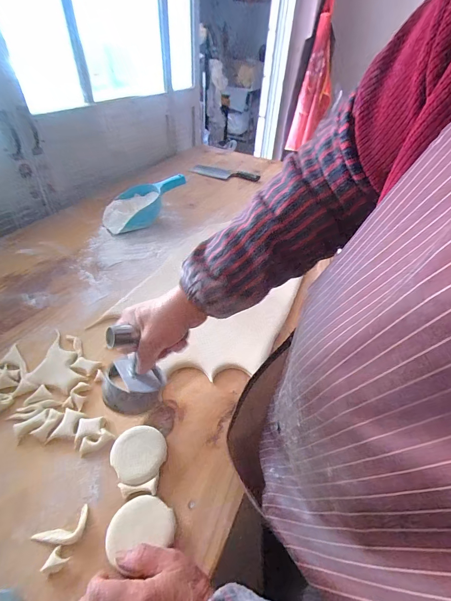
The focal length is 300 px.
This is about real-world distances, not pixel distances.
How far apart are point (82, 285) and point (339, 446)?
632mm

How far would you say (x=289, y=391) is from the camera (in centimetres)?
24.1

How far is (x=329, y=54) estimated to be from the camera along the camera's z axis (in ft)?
6.832

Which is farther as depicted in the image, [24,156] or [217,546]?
[24,156]

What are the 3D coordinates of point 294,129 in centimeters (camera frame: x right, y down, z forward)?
(52.5, -130.0, 223.9)

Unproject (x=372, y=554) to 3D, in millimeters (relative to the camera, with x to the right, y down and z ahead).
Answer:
(80, 137, 159)

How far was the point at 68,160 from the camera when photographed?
0.974 meters

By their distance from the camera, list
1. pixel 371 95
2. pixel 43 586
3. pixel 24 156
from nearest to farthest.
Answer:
pixel 371 95
pixel 43 586
pixel 24 156

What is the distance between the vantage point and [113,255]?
0.739m

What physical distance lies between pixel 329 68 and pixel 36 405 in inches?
107.63

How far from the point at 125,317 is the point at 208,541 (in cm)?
28.0

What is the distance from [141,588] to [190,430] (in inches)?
7.10

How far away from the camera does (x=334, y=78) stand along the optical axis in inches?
87.61

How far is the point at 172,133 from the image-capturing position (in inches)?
53.51

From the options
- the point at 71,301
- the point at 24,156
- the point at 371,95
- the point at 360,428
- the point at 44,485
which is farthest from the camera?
the point at 24,156

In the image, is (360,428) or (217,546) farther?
(217,546)

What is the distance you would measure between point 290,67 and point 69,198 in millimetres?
2080

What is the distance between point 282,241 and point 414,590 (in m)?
0.265

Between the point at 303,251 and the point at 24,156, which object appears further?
the point at 24,156

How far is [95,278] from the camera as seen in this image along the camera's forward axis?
0.677m

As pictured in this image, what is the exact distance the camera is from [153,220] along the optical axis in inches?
33.98

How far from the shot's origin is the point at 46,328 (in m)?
0.565

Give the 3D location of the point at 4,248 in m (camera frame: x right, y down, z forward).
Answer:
(-0.571, -0.136, 0.762)
